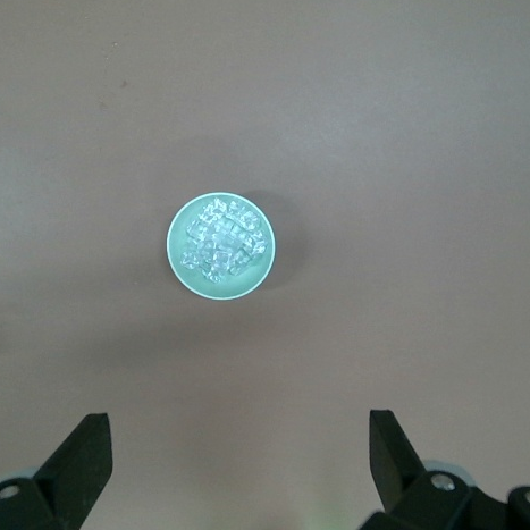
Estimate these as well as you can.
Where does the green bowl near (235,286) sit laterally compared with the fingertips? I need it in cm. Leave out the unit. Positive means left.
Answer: +2.9
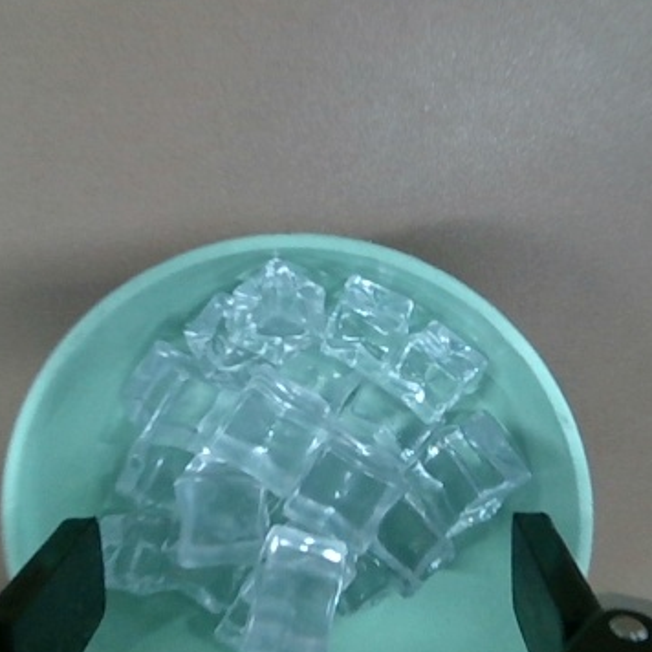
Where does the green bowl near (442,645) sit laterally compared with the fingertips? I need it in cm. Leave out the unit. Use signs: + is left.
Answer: -3.3
